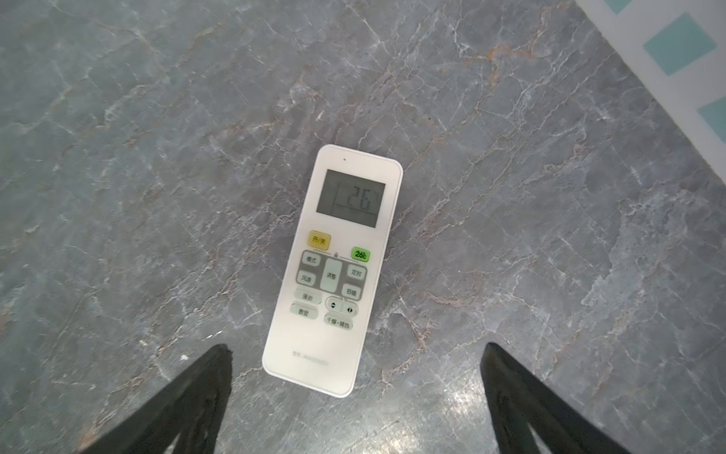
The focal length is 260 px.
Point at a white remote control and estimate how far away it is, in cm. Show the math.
Position in the image: (314, 347)
Edges: (288, 259), (378, 281)
Apparent size = √((378 - 288)² + (281 - 259)²) = 93 px
True size ≈ 5.5 cm
Distance = focal length · true size / apparent size = 260 · 5.5 / 93 = 15.4 cm
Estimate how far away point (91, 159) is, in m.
0.19
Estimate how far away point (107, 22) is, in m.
0.20
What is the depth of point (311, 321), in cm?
14.7
